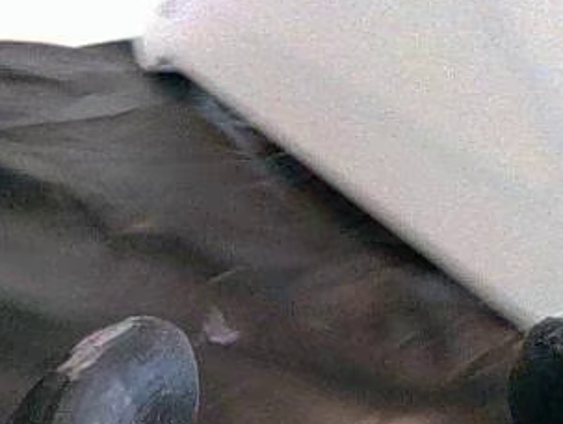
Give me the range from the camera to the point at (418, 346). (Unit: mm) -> About 315 mm.
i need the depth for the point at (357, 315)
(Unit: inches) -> About 13.0 in.
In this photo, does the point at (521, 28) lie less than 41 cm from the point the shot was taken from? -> Yes.
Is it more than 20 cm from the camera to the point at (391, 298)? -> Yes.
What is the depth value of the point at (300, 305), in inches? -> About 13.3 in.
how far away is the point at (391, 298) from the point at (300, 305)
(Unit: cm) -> About 4.2 cm.
